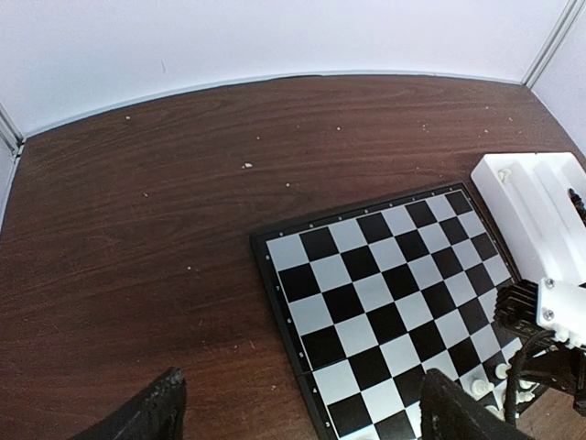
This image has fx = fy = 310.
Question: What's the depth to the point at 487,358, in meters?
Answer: 0.253

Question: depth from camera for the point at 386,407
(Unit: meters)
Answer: 0.228

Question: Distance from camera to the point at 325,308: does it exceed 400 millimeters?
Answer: no

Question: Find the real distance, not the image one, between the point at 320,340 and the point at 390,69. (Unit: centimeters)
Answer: 51.2

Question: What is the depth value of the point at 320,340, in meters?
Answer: 0.255

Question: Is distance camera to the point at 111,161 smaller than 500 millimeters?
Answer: yes

